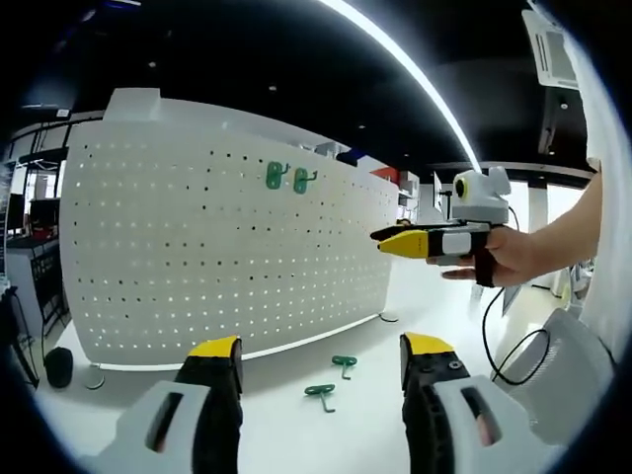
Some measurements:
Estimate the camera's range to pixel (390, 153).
~155.9 inches

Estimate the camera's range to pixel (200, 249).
~10.1 inches

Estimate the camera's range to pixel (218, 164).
~10.1 inches

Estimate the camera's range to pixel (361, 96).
~93.4 inches

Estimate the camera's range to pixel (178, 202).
~9.0 inches

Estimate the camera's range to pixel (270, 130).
~109.4 inches

